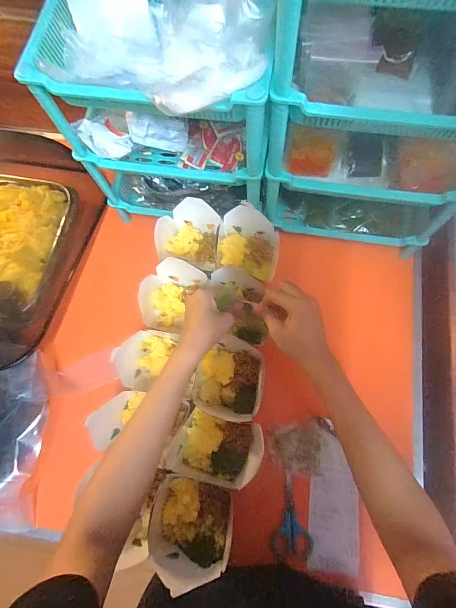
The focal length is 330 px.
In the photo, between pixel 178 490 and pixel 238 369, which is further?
pixel 238 369

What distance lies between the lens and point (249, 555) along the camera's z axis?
0.512 meters

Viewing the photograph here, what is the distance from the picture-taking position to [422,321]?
24.57 inches

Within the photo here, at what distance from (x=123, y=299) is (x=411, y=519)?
629 mm

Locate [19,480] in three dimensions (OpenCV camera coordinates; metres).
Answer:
(-0.332, 0.281, 0.532)

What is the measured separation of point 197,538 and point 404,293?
547mm

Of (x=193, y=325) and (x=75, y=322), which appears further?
(x=75, y=322)

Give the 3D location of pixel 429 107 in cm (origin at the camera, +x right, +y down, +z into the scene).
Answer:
(25.9, -25.3, 42.2)

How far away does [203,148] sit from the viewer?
0.563 meters

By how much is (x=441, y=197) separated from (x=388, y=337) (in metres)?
0.252

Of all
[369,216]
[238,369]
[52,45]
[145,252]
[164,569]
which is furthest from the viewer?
[145,252]

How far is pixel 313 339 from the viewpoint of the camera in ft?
1.437

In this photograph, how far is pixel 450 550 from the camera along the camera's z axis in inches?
13.68

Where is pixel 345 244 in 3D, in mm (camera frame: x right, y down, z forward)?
(232, -118, 648)

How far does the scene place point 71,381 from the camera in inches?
25.24

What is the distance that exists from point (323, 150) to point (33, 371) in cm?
60.2

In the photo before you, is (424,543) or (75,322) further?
(75,322)

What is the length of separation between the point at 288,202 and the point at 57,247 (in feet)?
1.518

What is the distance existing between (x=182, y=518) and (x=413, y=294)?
572 mm

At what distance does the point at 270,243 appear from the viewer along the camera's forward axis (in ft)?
2.064

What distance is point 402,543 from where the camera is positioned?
370 mm

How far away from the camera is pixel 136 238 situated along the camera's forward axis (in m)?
0.751

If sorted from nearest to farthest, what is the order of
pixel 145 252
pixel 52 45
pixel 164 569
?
pixel 52 45
pixel 164 569
pixel 145 252
